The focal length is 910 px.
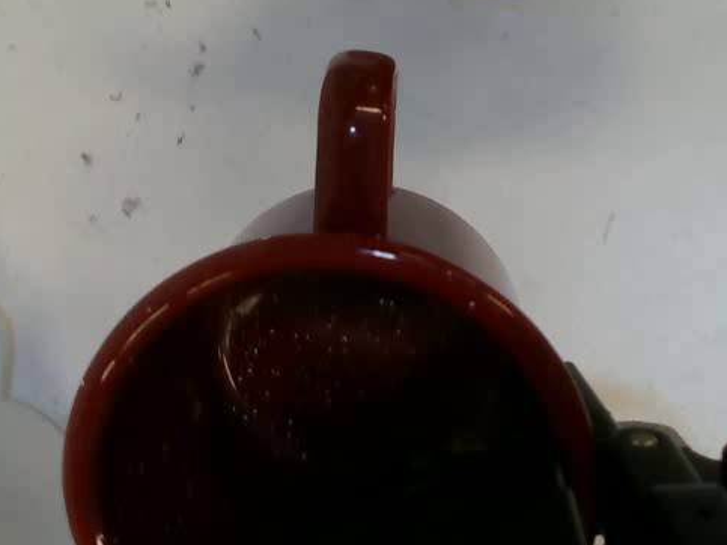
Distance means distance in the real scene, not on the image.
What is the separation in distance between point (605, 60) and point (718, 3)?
4.4 cm

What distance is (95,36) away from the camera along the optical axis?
37.9cm

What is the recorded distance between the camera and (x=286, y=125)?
0.357 meters

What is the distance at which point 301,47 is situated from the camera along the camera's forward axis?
359mm

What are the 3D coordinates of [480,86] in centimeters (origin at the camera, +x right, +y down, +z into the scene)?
(4.4, -7.0, 34.2)

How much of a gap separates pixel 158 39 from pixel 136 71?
16mm

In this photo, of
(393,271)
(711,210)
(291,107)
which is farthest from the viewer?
(291,107)

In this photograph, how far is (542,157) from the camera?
334 millimetres

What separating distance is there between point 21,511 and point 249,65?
18.4cm

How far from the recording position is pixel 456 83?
0.344 metres

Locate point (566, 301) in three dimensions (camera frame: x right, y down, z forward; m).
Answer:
(0.073, 0.011, 0.327)

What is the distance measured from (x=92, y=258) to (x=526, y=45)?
0.189 m

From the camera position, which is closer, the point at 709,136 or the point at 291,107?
the point at 709,136

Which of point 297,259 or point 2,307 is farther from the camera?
point 2,307

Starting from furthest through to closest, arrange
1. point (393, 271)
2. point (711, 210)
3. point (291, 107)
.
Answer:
1. point (291, 107)
2. point (711, 210)
3. point (393, 271)

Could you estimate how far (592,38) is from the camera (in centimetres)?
33.4

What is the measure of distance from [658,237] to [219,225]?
0.543ft

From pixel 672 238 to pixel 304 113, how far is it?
0.146 meters

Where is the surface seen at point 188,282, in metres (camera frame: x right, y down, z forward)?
(-0.027, 0.002, 0.143)

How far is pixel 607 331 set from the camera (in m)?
0.323

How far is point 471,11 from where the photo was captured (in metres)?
0.345

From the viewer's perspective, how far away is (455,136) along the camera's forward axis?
0.342m

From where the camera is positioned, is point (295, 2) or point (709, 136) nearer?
point (709, 136)
